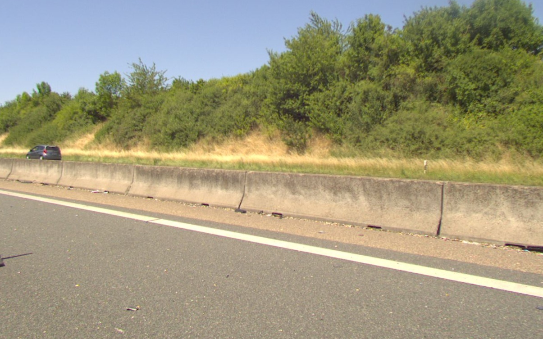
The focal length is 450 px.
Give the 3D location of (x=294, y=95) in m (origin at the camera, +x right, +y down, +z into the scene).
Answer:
(1.91, -6.16, 38.20)

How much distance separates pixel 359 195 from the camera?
7.88 meters

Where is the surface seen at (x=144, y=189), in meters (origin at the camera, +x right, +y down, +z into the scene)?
(-3.24, 0.49, 11.38)

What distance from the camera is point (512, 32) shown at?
109ft

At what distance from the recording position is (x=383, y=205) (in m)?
7.55

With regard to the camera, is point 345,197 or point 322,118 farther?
point 322,118

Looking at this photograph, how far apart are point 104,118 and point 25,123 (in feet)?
61.7

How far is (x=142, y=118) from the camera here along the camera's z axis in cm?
4976

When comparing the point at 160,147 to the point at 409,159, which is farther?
the point at 160,147

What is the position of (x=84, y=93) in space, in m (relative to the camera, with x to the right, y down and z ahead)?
(-32.48, -12.70, 75.38)

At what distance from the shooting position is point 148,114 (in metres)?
49.0

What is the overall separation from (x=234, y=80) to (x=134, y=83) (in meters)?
15.0

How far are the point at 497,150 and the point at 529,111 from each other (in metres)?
3.18

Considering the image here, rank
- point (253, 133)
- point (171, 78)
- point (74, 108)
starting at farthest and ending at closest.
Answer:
point (74, 108), point (171, 78), point (253, 133)

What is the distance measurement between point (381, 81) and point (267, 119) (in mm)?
10578

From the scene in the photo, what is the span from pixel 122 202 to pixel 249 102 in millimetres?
31038

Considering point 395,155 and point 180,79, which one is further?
point 180,79

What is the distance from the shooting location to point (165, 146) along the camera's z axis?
42734 millimetres

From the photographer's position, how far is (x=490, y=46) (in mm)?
33665

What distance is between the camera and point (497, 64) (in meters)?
28.9

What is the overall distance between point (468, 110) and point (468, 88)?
1.51 meters

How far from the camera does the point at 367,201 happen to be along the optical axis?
25.5 ft

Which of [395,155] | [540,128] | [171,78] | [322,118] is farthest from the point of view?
[171,78]
